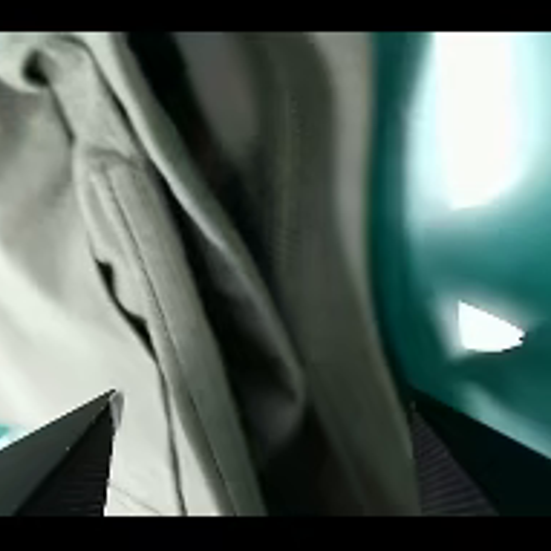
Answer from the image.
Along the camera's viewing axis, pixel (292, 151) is 140 mm out.
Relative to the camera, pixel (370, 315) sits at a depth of 144 mm.
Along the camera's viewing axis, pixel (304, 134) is 137 mm out.
